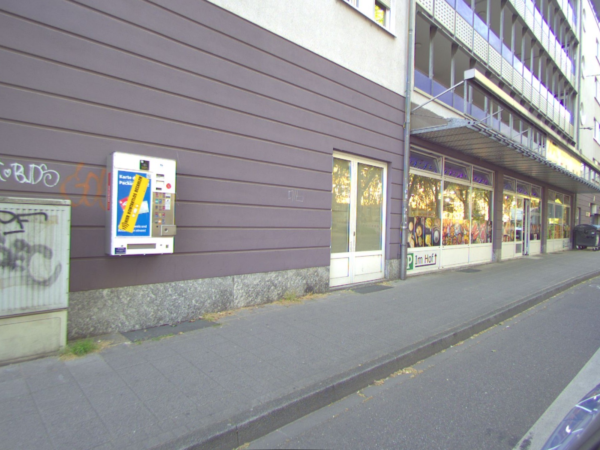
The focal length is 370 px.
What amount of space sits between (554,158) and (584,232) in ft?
38.3

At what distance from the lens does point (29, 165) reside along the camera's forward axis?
3.42 meters

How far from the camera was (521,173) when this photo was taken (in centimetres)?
1425

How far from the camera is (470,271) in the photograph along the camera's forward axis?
391 inches

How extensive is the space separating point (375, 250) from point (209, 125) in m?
4.40

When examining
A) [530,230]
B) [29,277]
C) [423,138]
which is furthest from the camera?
[530,230]

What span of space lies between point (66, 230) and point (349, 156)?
4.92 metres

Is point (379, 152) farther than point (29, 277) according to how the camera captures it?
Yes

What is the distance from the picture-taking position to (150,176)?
3.99 meters

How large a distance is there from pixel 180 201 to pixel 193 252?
0.63 metres

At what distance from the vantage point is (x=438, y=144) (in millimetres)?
9353

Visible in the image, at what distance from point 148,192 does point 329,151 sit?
3.43m

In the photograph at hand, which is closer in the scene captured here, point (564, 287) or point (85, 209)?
point (85, 209)

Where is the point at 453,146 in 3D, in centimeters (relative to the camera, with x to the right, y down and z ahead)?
(409, -200, 1003)

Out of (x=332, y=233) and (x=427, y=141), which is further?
(x=427, y=141)

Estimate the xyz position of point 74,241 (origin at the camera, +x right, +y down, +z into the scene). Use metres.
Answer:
(-2.30, 0.16, 3.71)

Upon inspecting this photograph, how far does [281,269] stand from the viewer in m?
5.79

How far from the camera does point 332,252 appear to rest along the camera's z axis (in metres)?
6.80

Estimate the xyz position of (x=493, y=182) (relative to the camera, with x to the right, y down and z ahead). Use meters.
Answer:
(6.54, -1.37, 12.80)

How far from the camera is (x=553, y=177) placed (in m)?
16.0

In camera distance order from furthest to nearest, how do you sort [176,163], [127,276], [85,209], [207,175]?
[207,175] > [176,163] > [127,276] > [85,209]

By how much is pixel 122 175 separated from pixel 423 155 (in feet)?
27.8

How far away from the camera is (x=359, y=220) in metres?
7.45
